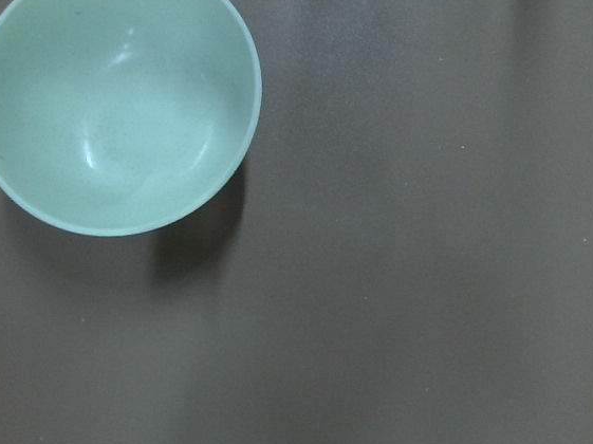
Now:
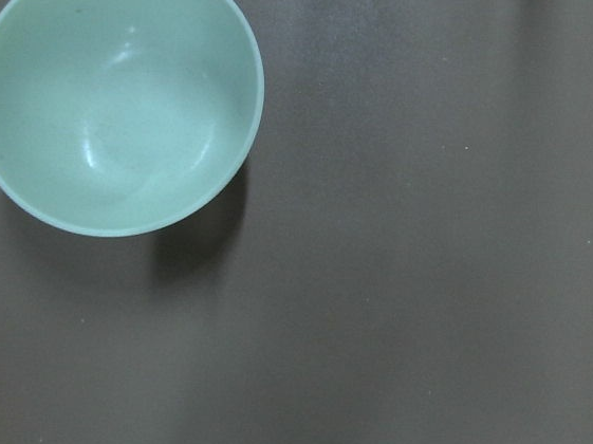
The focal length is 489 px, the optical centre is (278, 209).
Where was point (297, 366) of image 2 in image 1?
[296, 364]
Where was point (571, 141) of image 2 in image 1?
[566, 140]
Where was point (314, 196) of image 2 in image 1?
[312, 195]
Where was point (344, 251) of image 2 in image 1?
[341, 249]
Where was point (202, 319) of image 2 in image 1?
[201, 318]
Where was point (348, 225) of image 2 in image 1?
[345, 224]
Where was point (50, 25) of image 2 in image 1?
[49, 27]
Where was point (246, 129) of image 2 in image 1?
[244, 129]
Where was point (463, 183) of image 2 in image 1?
[459, 182]
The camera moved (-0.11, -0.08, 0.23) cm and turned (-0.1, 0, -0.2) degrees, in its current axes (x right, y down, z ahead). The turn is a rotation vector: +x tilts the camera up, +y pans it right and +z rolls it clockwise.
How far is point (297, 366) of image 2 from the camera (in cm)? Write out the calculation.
Same point in image 1: (296, 364)
Lens distortion: small
Corrected for the turn = (296, 364) rotated by (0.1, 0, 0.2) degrees = (295, 363)
Shift in y = 363 - 366 = -3 px, too small to triangulate
Estimated depth ≈ 25.9 cm
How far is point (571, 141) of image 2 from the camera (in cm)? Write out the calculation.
Same point in image 1: (566, 140)
Lens distortion: small
Corrected for the turn = (566, 140) rotated by (0.1, 0, 0.2) degrees = (566, 140)
Shift in x = 566 - 571 = -5 px, too small to triangulate
Estimated depth ≈ 27.2 cm
